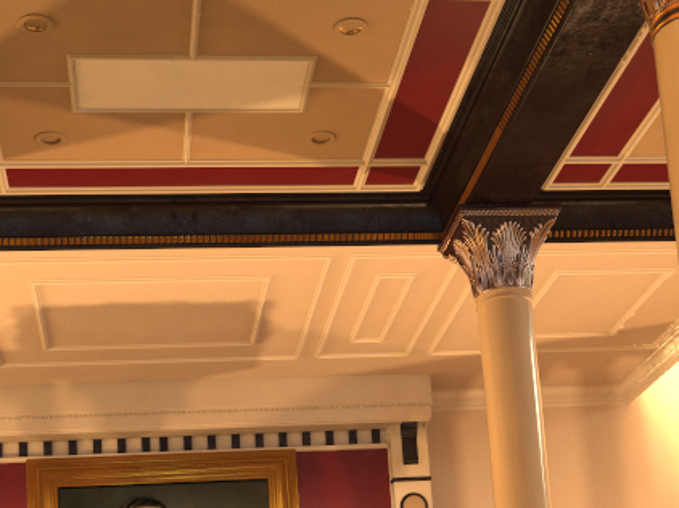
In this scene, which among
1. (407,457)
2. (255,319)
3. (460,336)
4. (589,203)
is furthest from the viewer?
(407,457)

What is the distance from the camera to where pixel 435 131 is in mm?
8742

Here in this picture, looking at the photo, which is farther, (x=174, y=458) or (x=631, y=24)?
(x=174, y=458)

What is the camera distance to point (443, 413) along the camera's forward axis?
46.1 ft

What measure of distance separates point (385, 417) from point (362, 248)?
10.3 feet

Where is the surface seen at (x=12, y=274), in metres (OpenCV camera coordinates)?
(-2.42, 0.16, 10.55)

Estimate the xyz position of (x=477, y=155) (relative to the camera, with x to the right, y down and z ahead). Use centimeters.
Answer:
(81, -57, 862)

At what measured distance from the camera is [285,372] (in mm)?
13164

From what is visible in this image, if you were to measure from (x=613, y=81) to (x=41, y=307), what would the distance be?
5041 mm

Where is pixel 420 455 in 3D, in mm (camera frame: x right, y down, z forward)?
(809, 1940, 13493)

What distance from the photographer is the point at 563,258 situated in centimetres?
1108

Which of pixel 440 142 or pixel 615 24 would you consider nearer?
pixel 615 24

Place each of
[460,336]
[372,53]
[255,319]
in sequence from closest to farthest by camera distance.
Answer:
[372,53]
[255,319]
[460,336]

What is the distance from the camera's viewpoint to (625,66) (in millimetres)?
8193

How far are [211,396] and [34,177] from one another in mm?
4643

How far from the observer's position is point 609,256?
11.1 m

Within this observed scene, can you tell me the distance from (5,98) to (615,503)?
8221mm

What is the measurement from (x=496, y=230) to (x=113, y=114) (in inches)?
97.3

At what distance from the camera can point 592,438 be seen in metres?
14.2

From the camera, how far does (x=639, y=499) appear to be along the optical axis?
14.0 m

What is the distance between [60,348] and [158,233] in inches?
125

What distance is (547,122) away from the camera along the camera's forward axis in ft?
26.5

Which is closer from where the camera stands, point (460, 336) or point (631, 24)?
point (631, 24)
